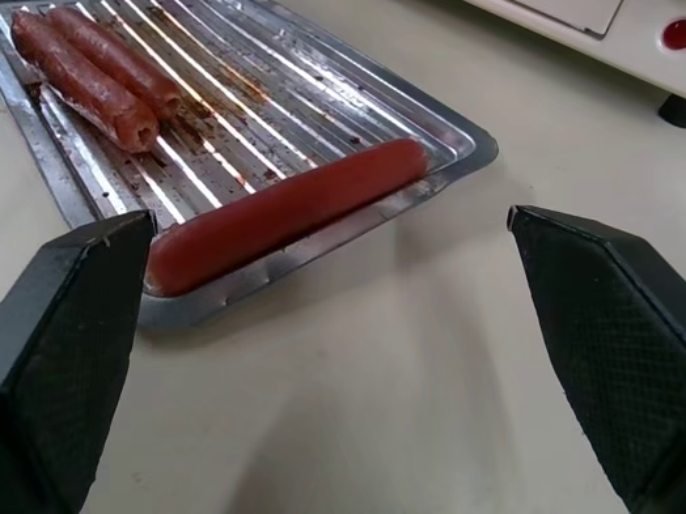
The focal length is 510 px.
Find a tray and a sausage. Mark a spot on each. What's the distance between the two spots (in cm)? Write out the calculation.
Tray: at (286, 101), depth ≈ 21.7 cm
Sausage: at (198, 251), depth ≈ 12.5 cm
Difference in the image plane ≈ 5.6 cm
Depth difference = 21.7 − 12.5 = 9.2 cm
Total distance = √(difference in the image plane² + depth difference²) = √(5.6² + 9.2²) = 10.8 cm
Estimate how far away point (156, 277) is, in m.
0.12
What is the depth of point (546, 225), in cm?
8.7
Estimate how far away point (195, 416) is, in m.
0.11
